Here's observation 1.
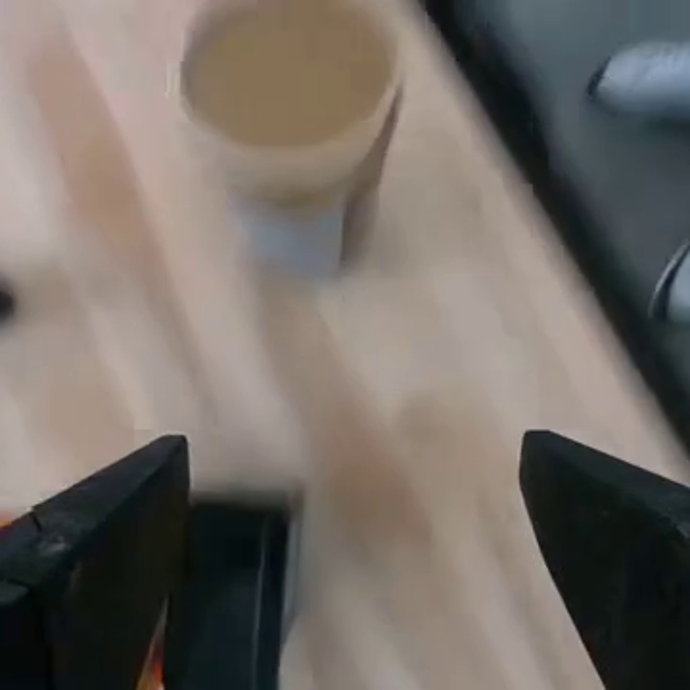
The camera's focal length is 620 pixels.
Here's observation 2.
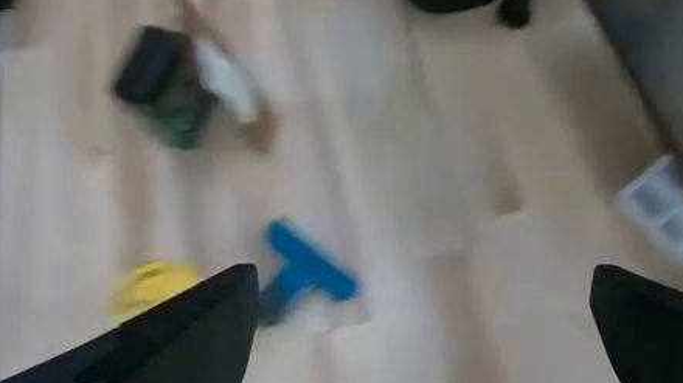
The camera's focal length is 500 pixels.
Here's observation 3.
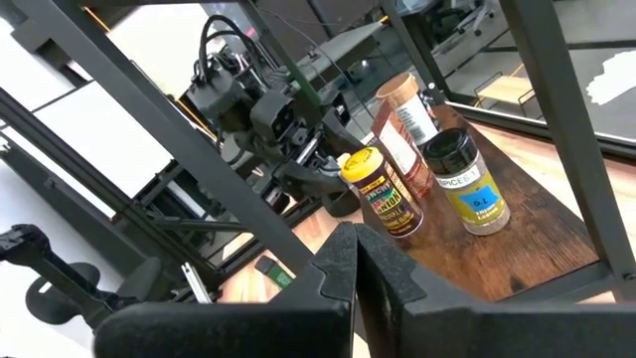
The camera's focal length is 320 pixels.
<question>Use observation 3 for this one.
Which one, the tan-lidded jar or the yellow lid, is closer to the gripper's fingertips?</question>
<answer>the yellow lid</answer>
